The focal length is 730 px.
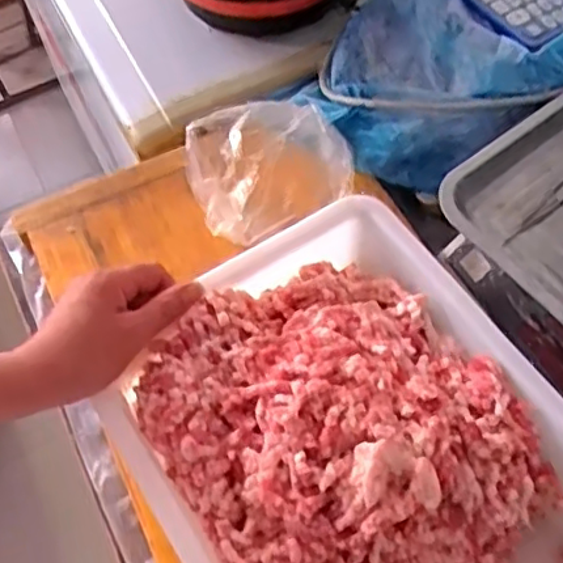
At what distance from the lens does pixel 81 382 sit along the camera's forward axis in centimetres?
53.3

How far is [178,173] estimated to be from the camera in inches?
31.95

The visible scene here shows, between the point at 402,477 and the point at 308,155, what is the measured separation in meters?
0.35

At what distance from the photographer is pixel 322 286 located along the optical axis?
0.62 m

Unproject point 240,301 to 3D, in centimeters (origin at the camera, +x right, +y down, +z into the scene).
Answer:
(-3.3, 1.6, 58.7)

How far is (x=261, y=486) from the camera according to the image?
50.4cm

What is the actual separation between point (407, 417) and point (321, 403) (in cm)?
6.2

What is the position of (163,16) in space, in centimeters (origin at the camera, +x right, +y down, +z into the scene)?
(-20.4, -45.8, 125.3)

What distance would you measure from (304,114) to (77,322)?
330 mm

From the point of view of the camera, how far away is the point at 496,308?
70.8cm

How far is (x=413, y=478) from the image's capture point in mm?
485

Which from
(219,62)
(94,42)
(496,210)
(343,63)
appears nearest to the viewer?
(496,210)

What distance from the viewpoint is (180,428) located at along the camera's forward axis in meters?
0.53

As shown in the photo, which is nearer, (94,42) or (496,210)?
(496,210)

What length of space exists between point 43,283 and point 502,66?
510mm

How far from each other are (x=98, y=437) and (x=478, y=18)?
1.837 ft

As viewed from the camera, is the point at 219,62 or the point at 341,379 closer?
the point at 341,379

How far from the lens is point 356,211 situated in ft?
2.08

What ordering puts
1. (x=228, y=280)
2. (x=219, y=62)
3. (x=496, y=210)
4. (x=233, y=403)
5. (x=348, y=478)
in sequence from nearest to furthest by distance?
(x=348, y=478) < (x=233, y=403) < (x=228, y=280) < (x=496, y=210) < (x=219, y=62)

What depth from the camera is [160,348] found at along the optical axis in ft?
1.94

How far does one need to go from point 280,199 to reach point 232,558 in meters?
0.34

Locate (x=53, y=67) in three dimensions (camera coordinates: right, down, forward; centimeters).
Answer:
(-63.4, -59.5, 203.7)
